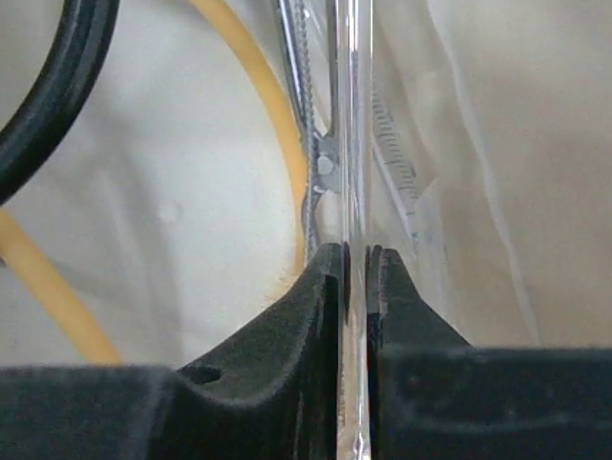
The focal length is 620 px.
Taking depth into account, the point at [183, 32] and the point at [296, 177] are 5.7 cm apart.
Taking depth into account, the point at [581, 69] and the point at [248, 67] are 9.7 cm apart.
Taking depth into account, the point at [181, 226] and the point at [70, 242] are 3.3 cm apart.
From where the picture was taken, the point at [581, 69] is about 12.6 cm away.
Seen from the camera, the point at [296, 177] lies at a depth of 20.5 cm.
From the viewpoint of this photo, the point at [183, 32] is 19.3 cm away.
